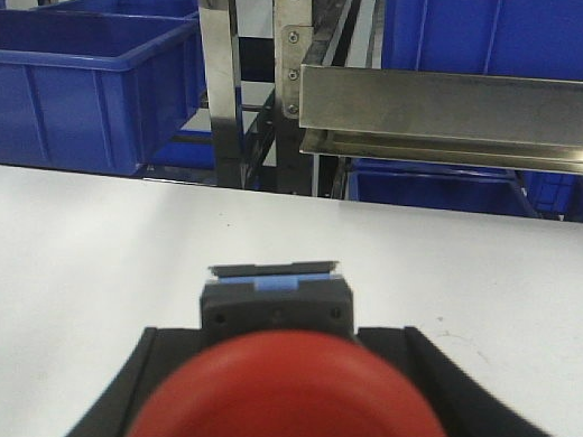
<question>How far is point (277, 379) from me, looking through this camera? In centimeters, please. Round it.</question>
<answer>8 cm</answer>
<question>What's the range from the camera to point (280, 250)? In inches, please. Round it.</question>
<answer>25 in</answer>
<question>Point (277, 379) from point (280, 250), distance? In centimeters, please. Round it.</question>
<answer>54 cm</answer>
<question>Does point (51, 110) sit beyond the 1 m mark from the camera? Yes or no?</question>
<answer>No</answer>
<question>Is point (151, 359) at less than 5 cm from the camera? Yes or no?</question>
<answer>No</answer>
